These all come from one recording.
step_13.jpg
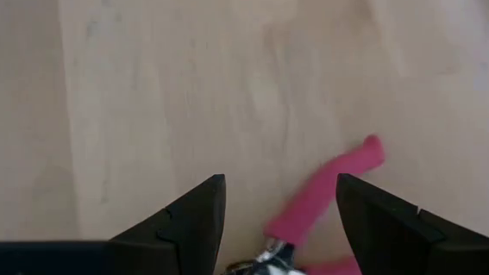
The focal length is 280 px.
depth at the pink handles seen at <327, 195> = 14.2cm
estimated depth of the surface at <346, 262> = 13.6cm
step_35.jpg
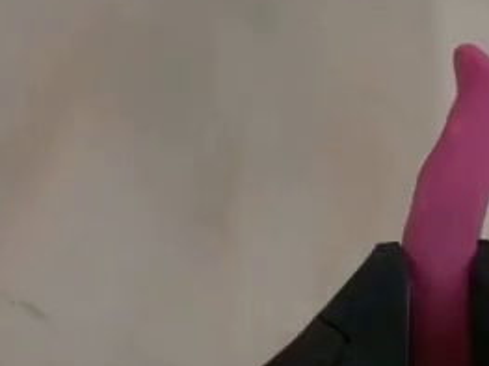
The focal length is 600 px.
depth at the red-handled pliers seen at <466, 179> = 9.3cm
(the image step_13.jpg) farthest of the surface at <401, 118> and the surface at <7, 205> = The surface at <401, 118>
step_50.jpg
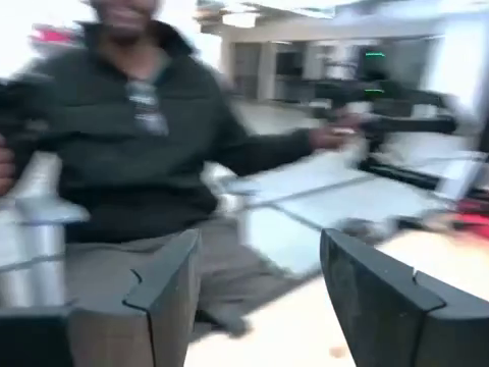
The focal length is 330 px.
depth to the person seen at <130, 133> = 52.8cm
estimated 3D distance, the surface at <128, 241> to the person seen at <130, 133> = 17.9cm
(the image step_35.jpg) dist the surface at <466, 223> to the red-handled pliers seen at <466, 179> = 0.7cm
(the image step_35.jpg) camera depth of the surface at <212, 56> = 23.9cm
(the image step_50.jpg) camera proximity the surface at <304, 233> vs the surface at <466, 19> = The surface at <304, 233>
